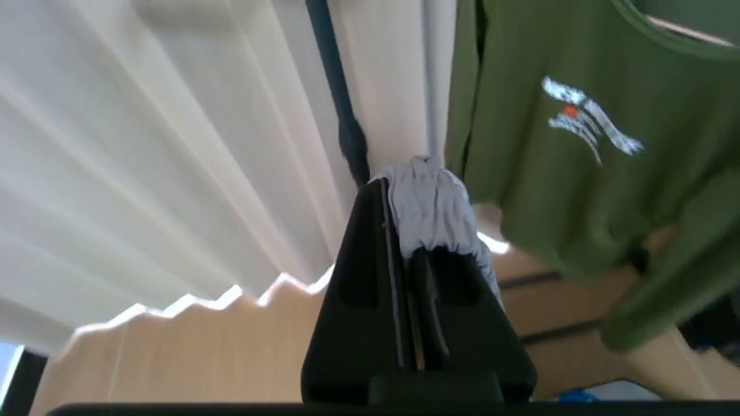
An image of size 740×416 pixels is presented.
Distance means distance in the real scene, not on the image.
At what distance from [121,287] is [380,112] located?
0.93 m

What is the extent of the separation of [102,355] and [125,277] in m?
0.41

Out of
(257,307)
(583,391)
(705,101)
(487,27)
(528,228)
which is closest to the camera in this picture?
(705,101)

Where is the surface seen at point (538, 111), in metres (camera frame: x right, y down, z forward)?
(0.233, -0.130, 0.500)

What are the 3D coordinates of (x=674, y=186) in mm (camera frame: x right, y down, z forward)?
(351, -25, 418)

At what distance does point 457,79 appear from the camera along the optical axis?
56.4 cm

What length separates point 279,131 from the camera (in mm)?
702

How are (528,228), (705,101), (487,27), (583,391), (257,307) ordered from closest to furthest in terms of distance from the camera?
(705,101) < (487,27) < (528,228) < (583,391) < (257,307)

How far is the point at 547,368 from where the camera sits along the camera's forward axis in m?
1.00

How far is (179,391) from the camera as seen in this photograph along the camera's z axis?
114.0 cm

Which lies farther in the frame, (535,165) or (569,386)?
(569,386)

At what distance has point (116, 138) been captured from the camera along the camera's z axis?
0.63 metres

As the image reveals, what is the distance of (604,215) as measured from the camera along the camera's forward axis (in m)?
0.53

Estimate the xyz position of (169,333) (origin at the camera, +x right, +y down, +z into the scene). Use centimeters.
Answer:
(-64.3, 41.2, 124.3)

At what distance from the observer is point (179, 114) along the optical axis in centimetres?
61.4

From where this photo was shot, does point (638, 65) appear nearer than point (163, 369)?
Yes

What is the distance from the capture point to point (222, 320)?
1.24 meters

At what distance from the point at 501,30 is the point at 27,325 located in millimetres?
1470

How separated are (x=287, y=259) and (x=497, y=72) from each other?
77.5 cm

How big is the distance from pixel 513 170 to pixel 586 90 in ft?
0.69

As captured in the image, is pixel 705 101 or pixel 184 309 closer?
pixel 705 101

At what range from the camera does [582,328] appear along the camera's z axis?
103.6cm

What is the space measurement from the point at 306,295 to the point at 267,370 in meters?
0.25
